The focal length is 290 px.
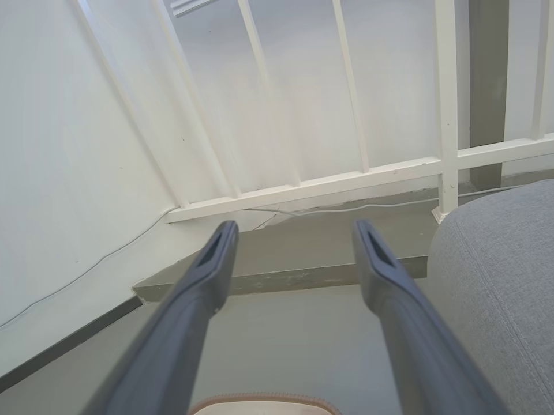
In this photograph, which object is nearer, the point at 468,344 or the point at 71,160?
the point at 468,344

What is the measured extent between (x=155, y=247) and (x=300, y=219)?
0.509 m

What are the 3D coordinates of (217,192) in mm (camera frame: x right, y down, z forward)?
(-218, -55, 1034)

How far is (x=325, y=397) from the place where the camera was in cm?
53.9

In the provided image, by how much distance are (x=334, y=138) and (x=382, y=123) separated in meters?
0.161

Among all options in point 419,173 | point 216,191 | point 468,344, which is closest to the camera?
point 468,344

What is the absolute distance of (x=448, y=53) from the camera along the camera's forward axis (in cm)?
58.5

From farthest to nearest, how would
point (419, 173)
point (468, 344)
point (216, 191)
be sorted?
point (216, 191)
point (419, 173)
point (468, 344)

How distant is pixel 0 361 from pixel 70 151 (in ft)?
2.160

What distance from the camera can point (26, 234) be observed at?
0.764m

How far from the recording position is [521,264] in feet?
0.918

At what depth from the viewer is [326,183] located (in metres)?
0.779

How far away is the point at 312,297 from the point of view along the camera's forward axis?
776mm

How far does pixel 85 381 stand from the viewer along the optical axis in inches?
29.92

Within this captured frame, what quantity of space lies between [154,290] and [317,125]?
0.780 meters

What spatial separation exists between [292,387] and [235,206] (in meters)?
0.509

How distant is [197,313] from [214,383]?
0.693 meters

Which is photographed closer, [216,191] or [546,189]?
[546,189]

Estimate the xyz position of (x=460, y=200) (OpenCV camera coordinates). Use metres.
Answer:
(0.541, -0.019, 0.807)

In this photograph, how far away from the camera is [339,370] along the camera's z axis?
0.579m

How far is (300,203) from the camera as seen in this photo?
41.76 inches

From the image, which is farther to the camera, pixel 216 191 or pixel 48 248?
pixel 216 191

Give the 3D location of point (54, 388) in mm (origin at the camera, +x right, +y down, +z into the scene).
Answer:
(-624, 509, 770)
